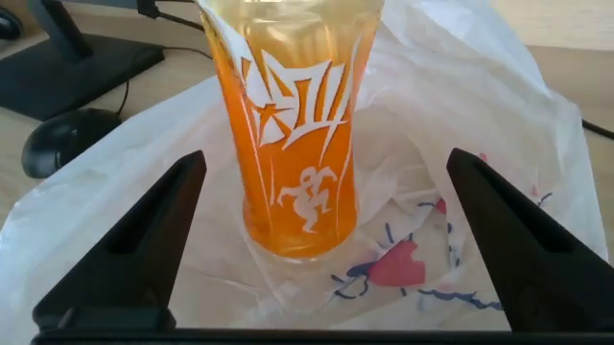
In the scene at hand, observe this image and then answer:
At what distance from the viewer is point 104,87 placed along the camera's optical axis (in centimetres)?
32.6

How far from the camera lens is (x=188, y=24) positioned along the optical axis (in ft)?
1.444

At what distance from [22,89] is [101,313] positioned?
0.388 metres

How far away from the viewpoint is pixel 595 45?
12.52 inches

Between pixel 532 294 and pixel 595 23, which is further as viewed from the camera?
pixel 595 23

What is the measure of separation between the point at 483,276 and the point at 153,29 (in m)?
0.479

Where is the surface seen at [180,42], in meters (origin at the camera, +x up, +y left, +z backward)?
(0.166, 0.160, -0.400)

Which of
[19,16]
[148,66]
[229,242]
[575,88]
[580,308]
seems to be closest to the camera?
[580,308]

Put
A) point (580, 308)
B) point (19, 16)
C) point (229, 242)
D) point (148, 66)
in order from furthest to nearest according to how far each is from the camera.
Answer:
point (19, 16) → point (148, 66) → point (229, 242) → point (580, 308)

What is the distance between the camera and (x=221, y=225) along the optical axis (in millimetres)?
197

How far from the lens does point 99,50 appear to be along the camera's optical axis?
0.378 meters

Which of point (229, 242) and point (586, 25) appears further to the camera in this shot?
point (586, 25)

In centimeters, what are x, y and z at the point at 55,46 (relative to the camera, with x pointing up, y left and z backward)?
(15.5, 30.8, -38.4)

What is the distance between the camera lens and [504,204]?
9.0cm

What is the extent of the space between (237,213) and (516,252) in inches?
6.21

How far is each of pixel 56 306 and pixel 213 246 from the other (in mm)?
127

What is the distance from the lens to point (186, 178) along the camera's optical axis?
4.05 inches

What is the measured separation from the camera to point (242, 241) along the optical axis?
7.45 inches

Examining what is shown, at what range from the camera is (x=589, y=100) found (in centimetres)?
25.5

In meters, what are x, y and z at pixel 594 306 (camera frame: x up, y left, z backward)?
(-0.027, -0.057, -0.063)

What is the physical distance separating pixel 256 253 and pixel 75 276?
0.120 meters

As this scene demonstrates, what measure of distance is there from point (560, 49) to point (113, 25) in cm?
55.4
